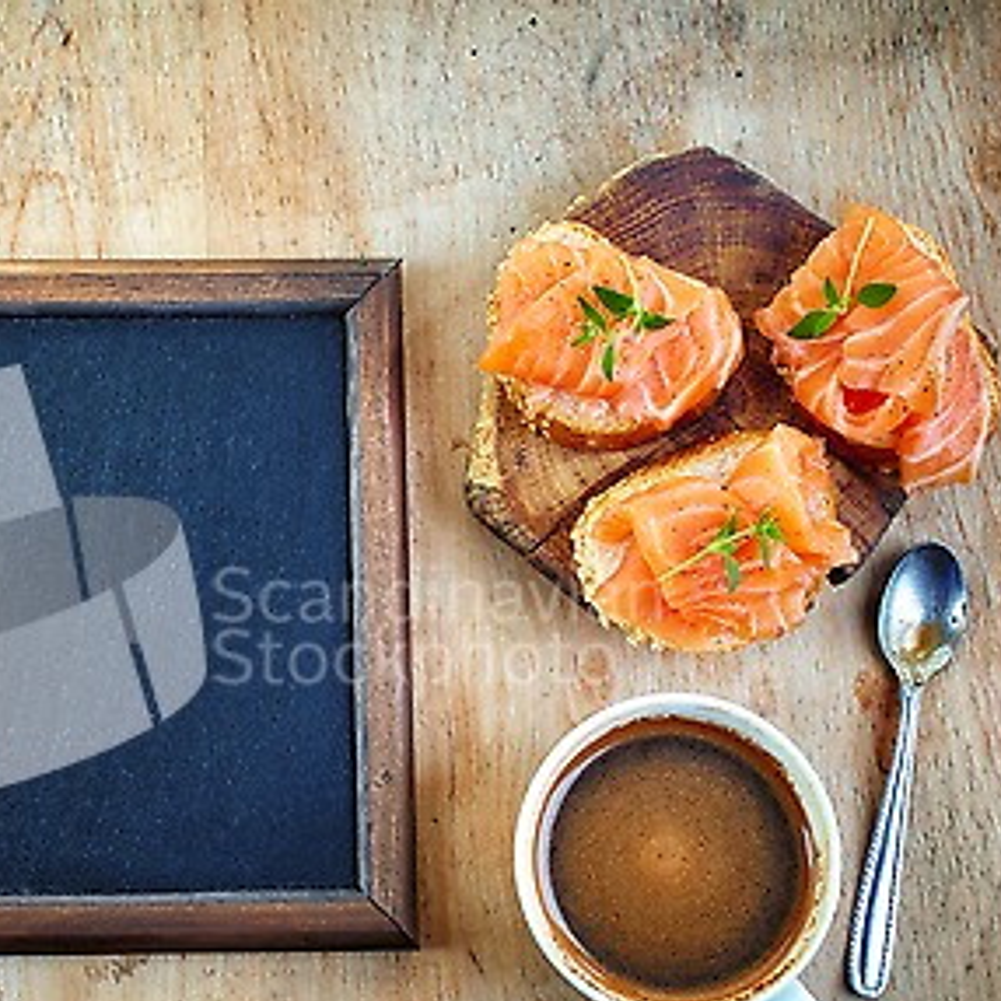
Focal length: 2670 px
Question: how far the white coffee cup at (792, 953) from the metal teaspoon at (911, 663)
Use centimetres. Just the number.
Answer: 10.3

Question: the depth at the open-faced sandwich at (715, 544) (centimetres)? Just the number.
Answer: 73.6

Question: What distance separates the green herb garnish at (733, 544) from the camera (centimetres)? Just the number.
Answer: 73.6

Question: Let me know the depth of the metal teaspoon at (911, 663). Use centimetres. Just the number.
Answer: 80.2

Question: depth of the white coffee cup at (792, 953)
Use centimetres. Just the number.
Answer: 75.8

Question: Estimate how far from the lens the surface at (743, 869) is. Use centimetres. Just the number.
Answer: 77.8

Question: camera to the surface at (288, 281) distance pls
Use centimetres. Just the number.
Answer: 79.5

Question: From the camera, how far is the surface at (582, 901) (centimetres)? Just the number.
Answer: 77.6

